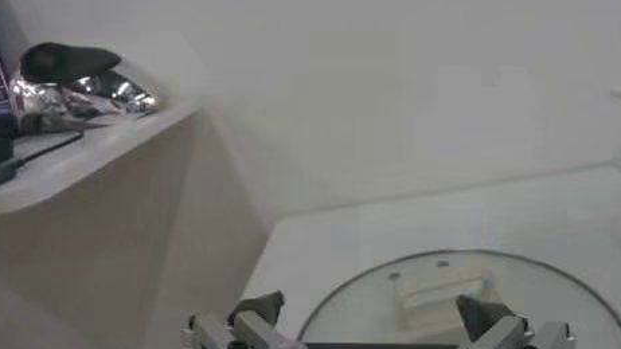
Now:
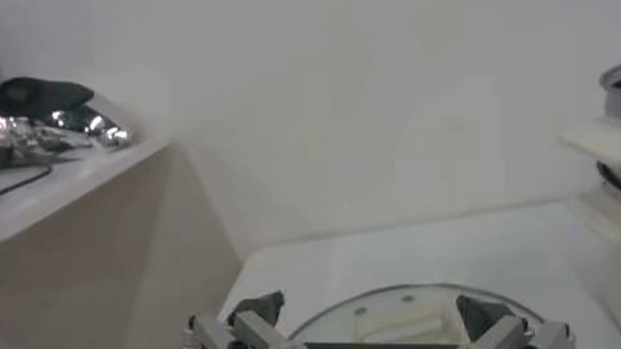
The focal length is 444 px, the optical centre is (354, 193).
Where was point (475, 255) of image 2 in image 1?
[508, 222]
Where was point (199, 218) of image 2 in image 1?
[226, 186]
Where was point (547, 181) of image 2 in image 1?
[582, 148]
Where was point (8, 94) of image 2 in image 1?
[36, 61]
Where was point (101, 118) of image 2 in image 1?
[129, 84]
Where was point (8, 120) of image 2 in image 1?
[37, 87]
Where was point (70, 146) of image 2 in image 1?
[99, 113]
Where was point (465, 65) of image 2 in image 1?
[500, 25]
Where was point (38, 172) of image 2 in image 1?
[69, 137]
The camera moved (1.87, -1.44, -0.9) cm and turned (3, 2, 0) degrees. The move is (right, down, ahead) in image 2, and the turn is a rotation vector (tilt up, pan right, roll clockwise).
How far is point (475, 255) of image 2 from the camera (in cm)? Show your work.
Match in image 1: (508, 222)
Lens distortion: small
With the camera's turn undone = (508, 222) rotated by (-3, -2, 0) degrees = (492, 245)
Parallax in x = 492 - 475 = 17 px
Pixels from centre = 492 - 354 = 138 px
Depth = (focal length × move right - pixels from centre × move ahead) / parallax = (444 × 1.87 - 138 × (-0.9)) / 17 = (830.28 - (-124.2)) / 17 = 954.48 / 17 = 56.1 cm
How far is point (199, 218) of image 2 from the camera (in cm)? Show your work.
Match in image 1: (226, 186)
Lens distortion: small
With the camera's turn undone = (226, 186) rotated by (-3, -2, 0) degrees = (209, 209)
Parallax in x = 209 - 199 = 10 px
Pixels from centre = 209 - 354 = -145 px
Depth = (focal length × move right - pixels from centre × move ahead) / parallax = (444 × 1.87 - (-145) × (-0.9)) / 10 = (830.28 - 130.5) / 10 = 699.78 / 10 = 70.0 cm
